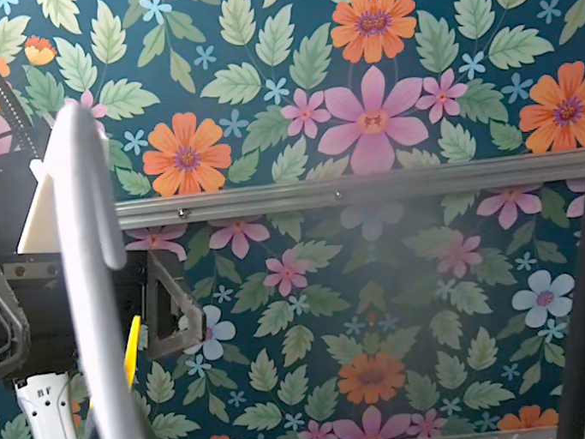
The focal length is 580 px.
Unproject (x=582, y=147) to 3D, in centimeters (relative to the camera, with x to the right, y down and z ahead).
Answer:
(36.8, -8.9, 87.8)

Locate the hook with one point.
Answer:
(94,261)

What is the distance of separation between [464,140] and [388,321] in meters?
0.270

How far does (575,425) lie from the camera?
1.968 feet

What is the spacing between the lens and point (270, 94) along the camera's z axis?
0.765m

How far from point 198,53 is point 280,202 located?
0.705ft

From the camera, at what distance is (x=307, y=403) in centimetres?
96.0

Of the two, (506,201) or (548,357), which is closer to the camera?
(506,201)

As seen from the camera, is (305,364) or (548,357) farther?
(548,357)

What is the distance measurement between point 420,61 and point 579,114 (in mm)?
229

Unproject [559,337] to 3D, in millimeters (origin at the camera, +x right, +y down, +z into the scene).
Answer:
(387, 168, 989)

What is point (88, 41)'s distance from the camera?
70.1cm

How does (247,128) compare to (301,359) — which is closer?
(247,128)

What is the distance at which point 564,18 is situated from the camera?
0.805 metres

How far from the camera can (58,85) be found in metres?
0.710

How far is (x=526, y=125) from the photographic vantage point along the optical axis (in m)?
0.849

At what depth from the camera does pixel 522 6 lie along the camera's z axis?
78.6 centimetres

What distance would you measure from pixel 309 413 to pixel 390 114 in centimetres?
46.5
